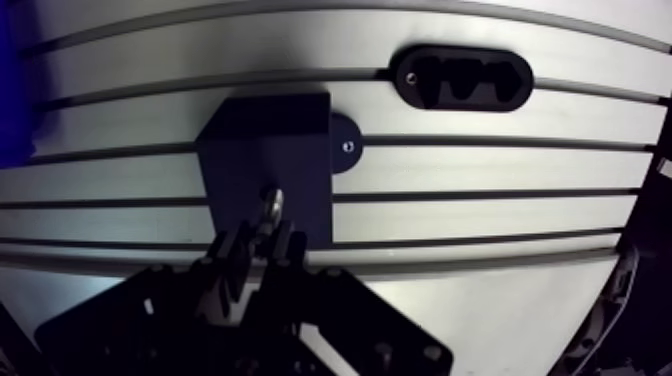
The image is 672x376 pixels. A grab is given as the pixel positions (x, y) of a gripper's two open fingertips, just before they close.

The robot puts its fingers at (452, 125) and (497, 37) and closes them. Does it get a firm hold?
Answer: Yes

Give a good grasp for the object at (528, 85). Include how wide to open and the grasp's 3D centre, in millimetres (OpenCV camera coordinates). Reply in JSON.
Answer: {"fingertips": [[463, 122], [470, 41]], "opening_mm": 59, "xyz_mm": [92, -79, 242]}

